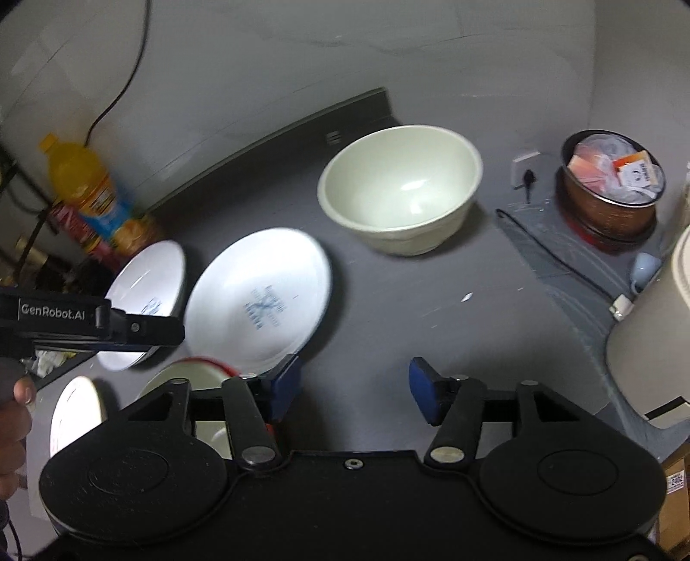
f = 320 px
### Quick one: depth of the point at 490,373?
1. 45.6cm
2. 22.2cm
2

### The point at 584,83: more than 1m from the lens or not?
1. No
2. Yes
1

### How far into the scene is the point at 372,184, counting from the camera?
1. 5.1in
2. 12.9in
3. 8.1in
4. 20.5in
2

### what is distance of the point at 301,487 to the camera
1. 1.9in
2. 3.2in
1

